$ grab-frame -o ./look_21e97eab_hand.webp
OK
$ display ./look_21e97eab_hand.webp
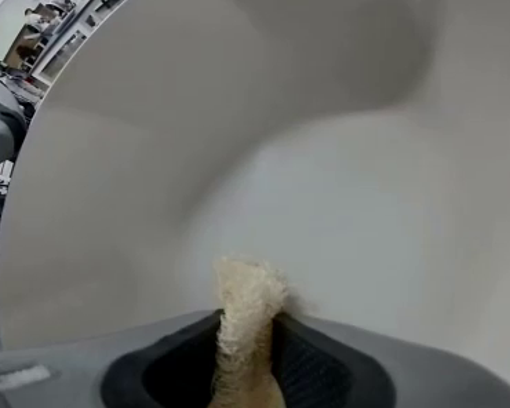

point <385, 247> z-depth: 9.7cm
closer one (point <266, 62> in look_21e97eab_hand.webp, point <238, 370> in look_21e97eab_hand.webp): point <238, 370> in look_21e97eab_hand.webp
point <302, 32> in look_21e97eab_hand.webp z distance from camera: 10.5cm
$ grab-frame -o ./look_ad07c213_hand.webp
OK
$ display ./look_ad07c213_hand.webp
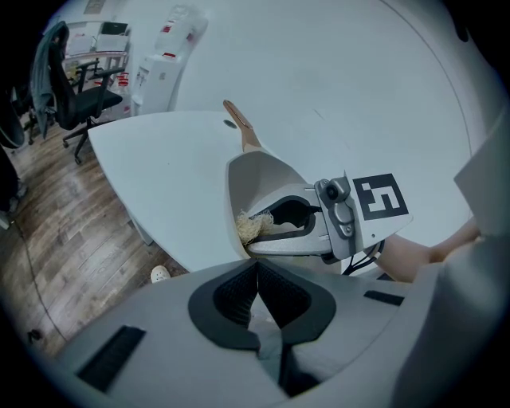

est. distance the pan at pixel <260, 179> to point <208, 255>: 21.5cm
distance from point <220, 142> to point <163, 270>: 85.6cm
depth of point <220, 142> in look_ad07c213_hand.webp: 37.1cm
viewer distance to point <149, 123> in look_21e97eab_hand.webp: 11.7cm
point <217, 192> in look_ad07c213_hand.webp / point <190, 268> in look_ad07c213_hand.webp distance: 16.4cm
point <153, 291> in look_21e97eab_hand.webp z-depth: 12.7cm
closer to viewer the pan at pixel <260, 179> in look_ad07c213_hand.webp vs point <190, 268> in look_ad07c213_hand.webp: point <190, 268> in look_ad07c213_hand.webp
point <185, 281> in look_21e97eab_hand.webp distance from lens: 12.7cm
